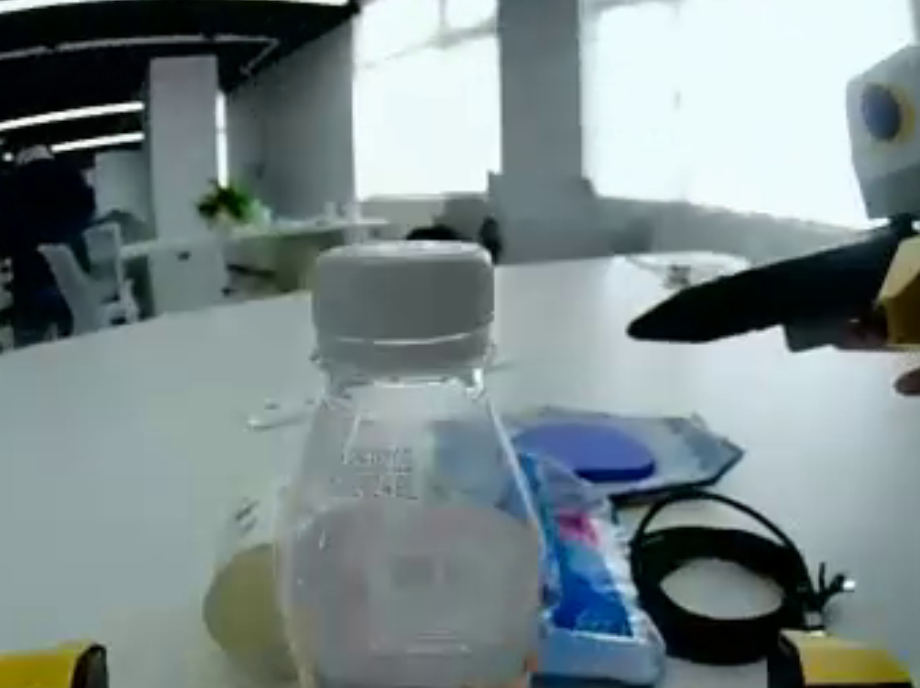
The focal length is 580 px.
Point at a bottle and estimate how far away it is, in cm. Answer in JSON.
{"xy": [408, 536], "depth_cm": 9.3}
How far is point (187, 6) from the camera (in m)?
3.809
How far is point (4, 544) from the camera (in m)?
0.301
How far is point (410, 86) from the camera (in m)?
3.705
